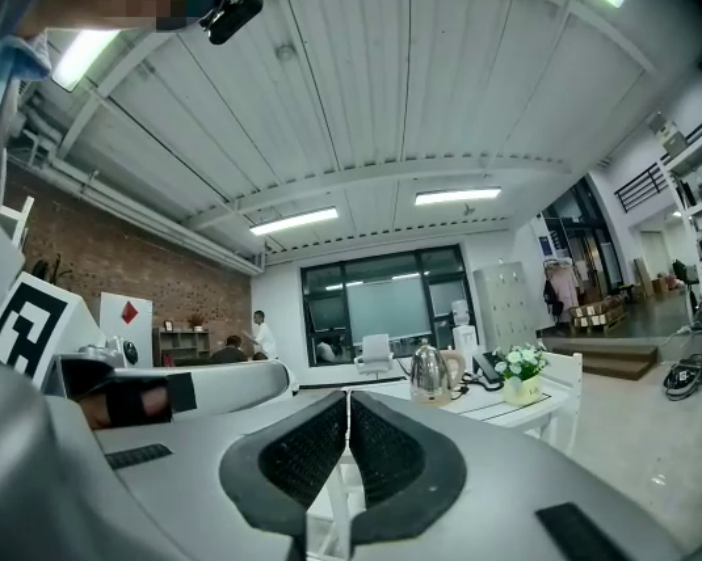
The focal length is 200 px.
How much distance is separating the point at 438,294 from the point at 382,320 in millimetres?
1304

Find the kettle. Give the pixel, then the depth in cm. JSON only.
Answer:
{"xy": [428, 371], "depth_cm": 62.1}

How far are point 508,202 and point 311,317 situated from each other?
458.1cm

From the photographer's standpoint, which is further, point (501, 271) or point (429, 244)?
point (429, 244)

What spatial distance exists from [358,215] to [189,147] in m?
2.491

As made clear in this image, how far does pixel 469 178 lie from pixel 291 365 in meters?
4.500

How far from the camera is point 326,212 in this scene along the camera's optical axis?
239.2cm

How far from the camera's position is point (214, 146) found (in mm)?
1527

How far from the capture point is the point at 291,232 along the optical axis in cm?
347.4

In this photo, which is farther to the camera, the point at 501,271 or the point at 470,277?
the point at 470,277

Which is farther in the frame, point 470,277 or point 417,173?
point 470,277

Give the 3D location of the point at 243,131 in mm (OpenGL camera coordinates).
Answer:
(-972, 1388, -1480)

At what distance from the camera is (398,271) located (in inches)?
164.79

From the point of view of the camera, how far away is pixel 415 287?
13.288ft

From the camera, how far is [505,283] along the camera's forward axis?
307.0 cm

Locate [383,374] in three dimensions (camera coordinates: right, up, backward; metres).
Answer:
(0.634, -1.786, -3.523)

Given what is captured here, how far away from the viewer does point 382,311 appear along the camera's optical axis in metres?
4.030

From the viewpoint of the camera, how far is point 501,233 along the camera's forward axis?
3.758 metres
